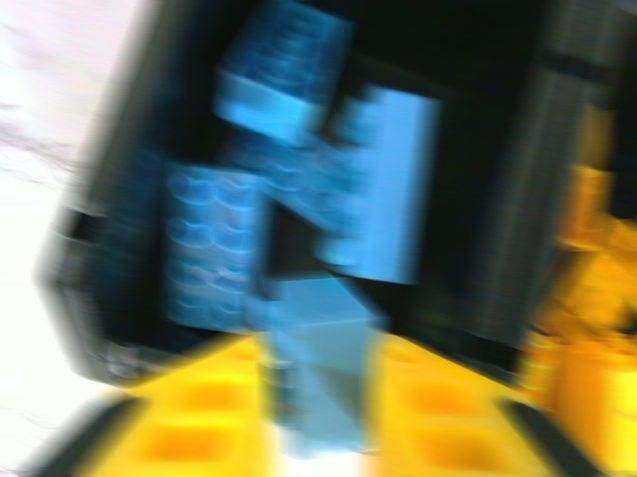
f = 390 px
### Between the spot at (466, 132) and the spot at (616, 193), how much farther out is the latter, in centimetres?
4.5 centimeters

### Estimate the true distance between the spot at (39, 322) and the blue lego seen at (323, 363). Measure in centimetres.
15.1 centimeters

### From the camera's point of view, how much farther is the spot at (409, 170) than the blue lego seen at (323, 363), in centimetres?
4.9 centimeters

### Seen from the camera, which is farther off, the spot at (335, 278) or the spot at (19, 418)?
The spot at (19, 418)

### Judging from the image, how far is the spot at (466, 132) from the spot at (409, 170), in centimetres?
4.2 centimeters

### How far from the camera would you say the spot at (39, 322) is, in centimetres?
16.9 centimeters

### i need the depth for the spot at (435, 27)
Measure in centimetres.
15.4 centimeters

